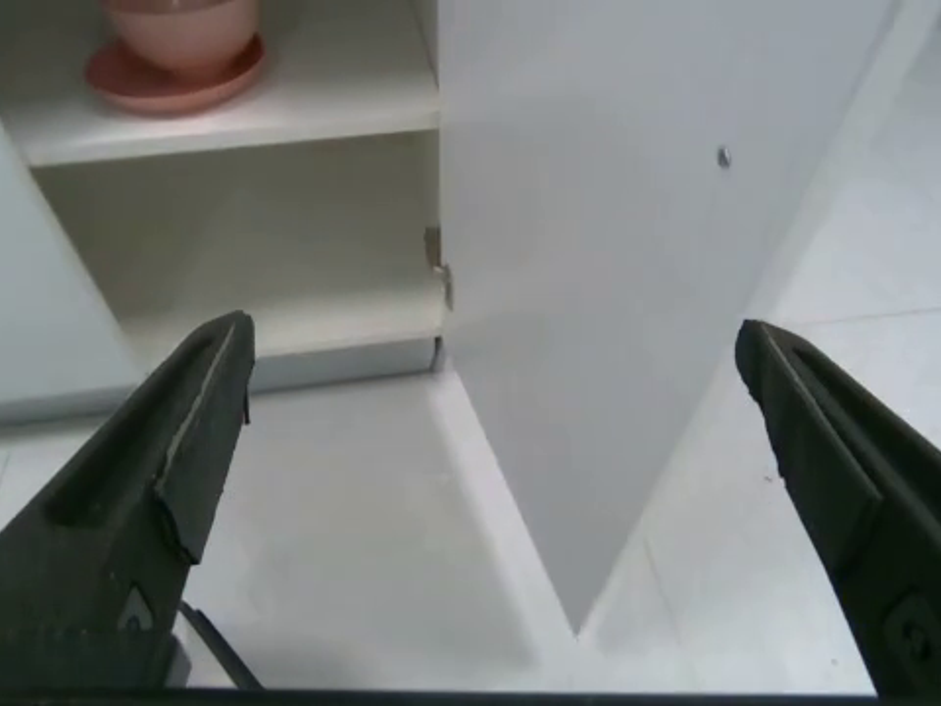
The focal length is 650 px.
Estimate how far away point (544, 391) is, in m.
0.54
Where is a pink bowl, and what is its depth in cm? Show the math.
Pixel: (187, 36)
Opposite edges: (124, 40), (249, 40)
Span in pixels = 249 - 124 = 125 px
True span ≈ 11.1 cm
Depth = focal length * true span / span in pixels = 650 * 11.1 / 125 = 57.7 cm
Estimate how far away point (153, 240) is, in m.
0.89
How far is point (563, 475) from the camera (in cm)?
54.4
